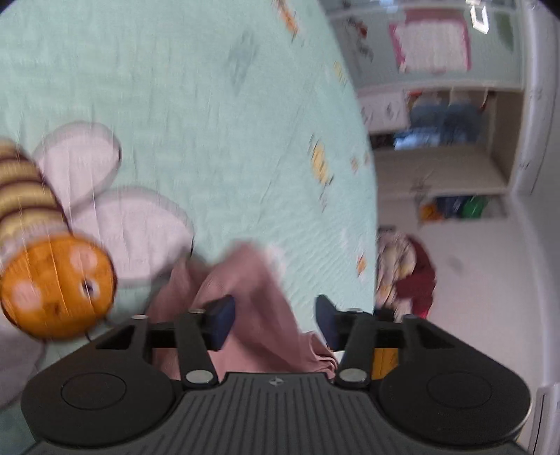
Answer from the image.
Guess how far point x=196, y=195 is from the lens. 7.9 inches
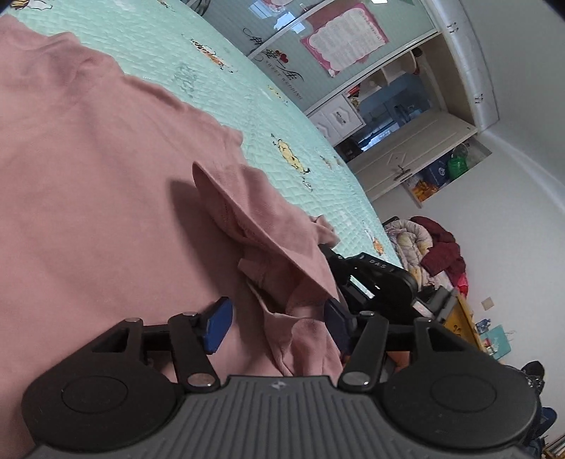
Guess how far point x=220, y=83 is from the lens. 16.0 inches
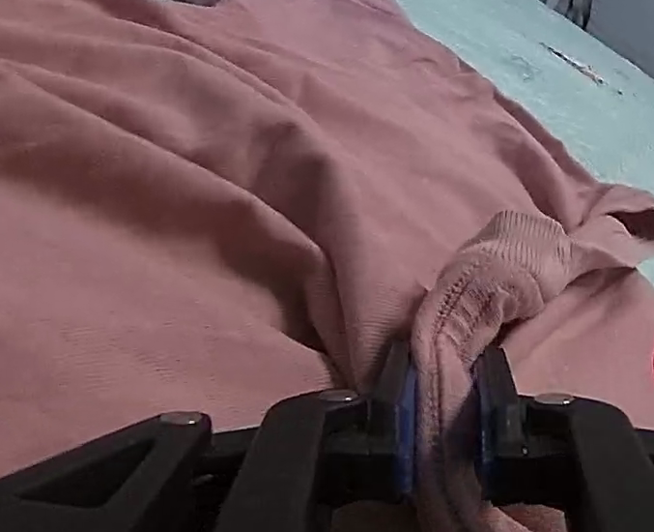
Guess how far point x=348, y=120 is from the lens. 11.5 inches
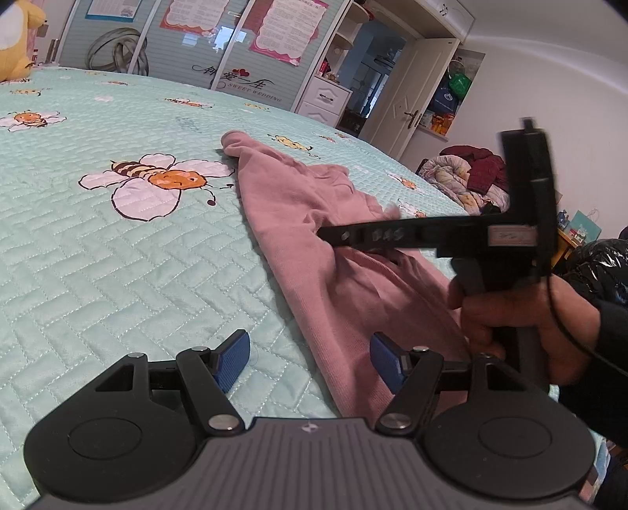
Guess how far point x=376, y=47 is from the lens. 152.3 inches
